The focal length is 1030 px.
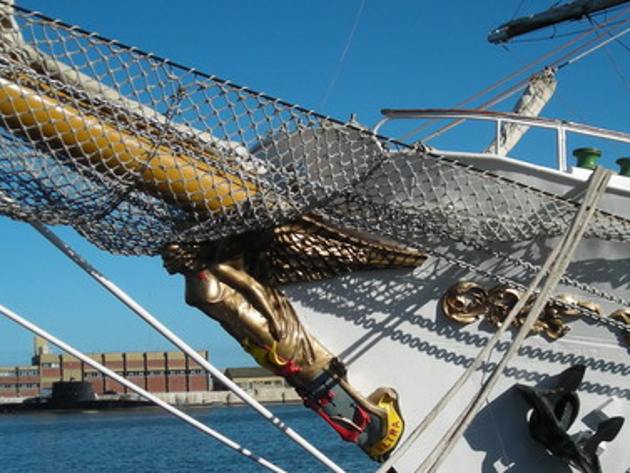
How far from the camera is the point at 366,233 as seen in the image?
615 centimetres

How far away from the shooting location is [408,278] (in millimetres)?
6318

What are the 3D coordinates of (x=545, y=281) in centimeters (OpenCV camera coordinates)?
(140, 27, 618)

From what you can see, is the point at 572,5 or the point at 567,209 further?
the point at 572,5

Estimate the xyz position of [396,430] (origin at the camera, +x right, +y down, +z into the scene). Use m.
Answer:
(0.50, 1.19, 6.27)

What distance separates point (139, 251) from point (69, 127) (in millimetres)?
1007

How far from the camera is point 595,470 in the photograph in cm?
624

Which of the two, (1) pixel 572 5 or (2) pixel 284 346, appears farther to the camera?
(1) pixel 572 5

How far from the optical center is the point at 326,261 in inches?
242

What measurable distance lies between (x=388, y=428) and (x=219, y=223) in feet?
5.49

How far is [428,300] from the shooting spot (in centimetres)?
635

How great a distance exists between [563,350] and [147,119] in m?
2.95

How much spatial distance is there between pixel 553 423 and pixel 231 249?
220cm

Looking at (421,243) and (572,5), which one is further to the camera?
(572,5)

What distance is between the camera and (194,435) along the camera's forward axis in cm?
5360

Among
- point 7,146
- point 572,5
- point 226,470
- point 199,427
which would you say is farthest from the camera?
point 226,470

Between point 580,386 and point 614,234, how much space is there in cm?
104

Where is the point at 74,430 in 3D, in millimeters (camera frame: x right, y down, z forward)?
(-13314, 10772, 58094)

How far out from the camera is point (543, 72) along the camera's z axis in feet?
26.3

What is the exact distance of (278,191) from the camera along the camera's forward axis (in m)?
5.64

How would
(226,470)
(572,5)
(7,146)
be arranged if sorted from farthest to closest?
(226,470) > (572,5) > (7,146)

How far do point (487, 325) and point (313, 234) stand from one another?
1238 millimetres

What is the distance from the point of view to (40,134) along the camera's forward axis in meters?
5.20
